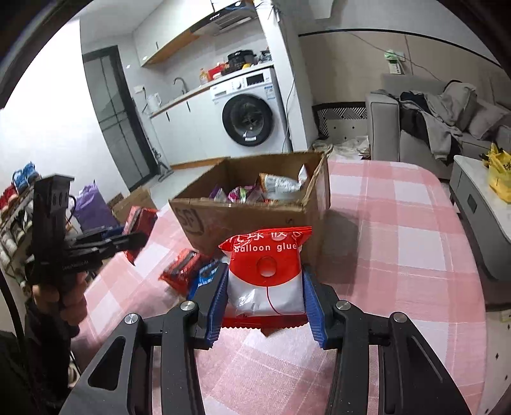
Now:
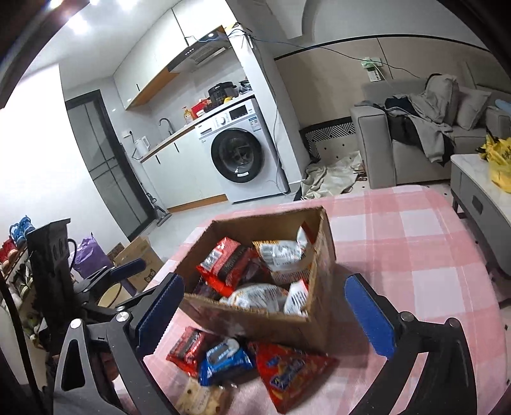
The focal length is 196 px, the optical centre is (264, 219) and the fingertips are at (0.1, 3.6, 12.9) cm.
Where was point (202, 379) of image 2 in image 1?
[191, 295]
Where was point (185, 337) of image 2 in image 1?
[180, 258]
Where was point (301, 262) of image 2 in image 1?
[300, 193]
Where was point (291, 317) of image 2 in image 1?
[289, 209]
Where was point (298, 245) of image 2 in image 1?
[298, 180]
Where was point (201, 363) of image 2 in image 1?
[192, 281]
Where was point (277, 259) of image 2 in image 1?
[278, 187]
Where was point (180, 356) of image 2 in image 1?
[173, 273]
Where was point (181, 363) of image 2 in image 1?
[173, 282]
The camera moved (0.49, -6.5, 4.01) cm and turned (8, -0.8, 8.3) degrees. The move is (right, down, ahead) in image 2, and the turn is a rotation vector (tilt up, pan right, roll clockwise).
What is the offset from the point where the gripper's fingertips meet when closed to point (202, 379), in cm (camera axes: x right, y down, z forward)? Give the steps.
Same point in image 1: (191, 295)
Lens distortion: too large to triangulate
Depth by eye ~ 18.6 cm
Right of the camera ~ -8.2 cm
Down from the camera ~ 21.3 cm
Offset = (right, down, depth) - fingertips = (-8.2, 21.3, 18.6) - (0.1, 3.6, 12.9) = (-8.3, 17.7, 5.7) cm
Would closing now pinch that exact spot? no
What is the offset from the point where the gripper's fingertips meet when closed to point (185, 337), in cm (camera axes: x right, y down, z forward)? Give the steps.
Same point in image 1: (180, 258)
Lens distortion: too large to triangulate
Depth by eye ~ 25.2 cm
Right of the camera ~ -12.7 cm
Down from the camera ~ 18.9 cm
Offset = (right, down, depth) - fingertips = (-12.7, 18.9, 25.2) - (0.1, 3.6, 12.9) = (-12.8, 15.3, 12.3) cm
Would closing now pinch that exact spot? no
